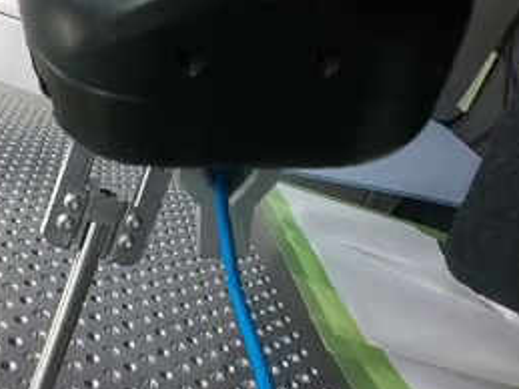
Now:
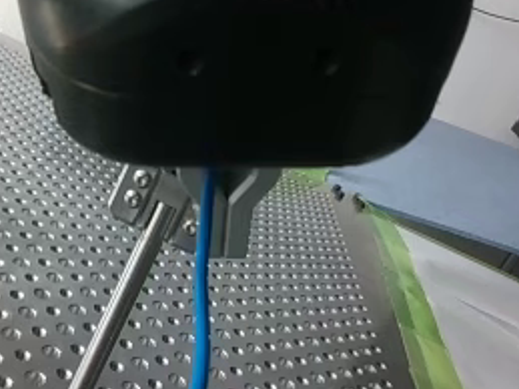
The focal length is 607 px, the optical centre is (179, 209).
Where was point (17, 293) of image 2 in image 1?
out of view
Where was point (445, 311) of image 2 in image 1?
[329, 256]
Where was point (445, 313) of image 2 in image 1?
[329, 257]
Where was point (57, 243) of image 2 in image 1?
out of view
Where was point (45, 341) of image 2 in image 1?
out of view
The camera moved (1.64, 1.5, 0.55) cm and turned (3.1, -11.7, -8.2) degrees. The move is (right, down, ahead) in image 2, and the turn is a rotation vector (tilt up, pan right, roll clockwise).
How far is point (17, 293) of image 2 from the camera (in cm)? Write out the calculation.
Match in image 1: out of view, so can't triangulate
Depth by eye ≈ 30.9 cm
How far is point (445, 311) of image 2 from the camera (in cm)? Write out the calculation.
Match in image 1: (329, 256)
Lens distortion: small
Without the rotation = (329, 256) rotated by (-3.1, 11.7, 8.2) degrees = (459, 326)
Shift in y = 326 - 311 = 15 px
Pixels from centre = 326 - 209 = 117 px
Depth = (focal length · move down - pixels from centre · move ahead) / shift = (607 · 1.5 - 117 · 0.55) / 15 = (910.5 - 64.35) / 15 = 846.15 / 15 = 56.4 cm
